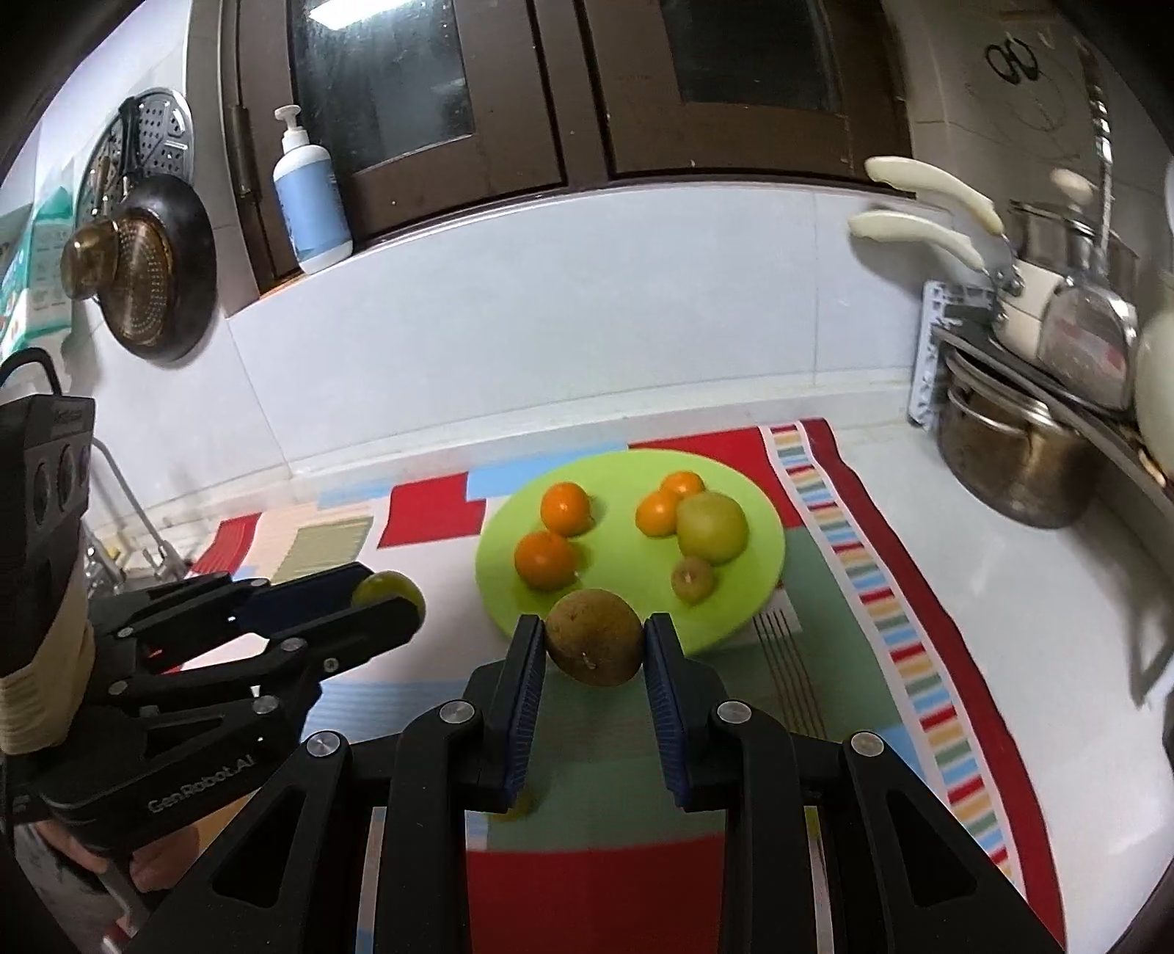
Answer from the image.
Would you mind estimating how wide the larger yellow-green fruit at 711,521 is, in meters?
0.047 m.
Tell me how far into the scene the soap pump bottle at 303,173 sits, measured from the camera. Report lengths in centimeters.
26.4 cm.
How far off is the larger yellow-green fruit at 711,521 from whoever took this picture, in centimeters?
28.1 cm.
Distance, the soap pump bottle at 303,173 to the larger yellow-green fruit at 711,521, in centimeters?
46.2 cm.
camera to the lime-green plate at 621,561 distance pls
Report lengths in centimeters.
32.1 cm.
